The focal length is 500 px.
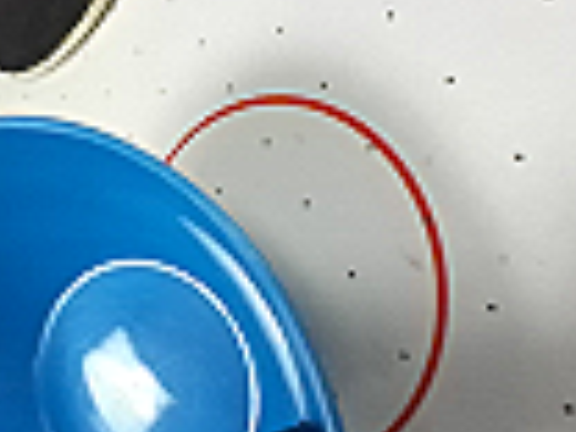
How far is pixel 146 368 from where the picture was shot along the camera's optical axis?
0.526 ft

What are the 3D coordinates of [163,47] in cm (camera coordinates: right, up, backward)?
(-4.8, 6.5, -19.0)

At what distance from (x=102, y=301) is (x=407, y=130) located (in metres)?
0.11

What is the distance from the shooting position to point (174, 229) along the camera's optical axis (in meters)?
0.13

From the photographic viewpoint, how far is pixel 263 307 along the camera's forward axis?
0.09 meters

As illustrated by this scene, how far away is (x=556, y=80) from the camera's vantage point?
4.56 inches

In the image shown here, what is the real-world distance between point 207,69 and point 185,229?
2.95 inches

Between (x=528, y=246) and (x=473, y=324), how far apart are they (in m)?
0.02

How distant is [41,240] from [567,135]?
0.15 metres

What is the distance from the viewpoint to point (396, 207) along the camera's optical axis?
13.7cm

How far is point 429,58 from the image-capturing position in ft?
0.43

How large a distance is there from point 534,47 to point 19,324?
0.578 feet

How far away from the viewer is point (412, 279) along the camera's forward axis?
13.3 cm

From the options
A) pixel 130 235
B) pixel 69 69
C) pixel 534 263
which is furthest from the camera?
pixel 69 69

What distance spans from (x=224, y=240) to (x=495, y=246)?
0.213 ft

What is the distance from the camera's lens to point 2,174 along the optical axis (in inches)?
5.13

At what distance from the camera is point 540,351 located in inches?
4.60

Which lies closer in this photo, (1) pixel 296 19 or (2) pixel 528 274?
(2) pixel 528 274

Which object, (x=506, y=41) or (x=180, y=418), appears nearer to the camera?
(x=506, y=41)

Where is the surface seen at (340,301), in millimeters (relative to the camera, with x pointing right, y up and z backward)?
(15, -25, -145)

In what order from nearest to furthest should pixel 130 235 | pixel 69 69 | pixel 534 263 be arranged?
1. pixel 534 263
2. pixel 130 235
3. pixel 69 69

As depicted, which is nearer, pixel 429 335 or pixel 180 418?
pixel 429 335

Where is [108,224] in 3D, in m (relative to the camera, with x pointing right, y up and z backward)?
(-0.054, -0.003, -0.146)
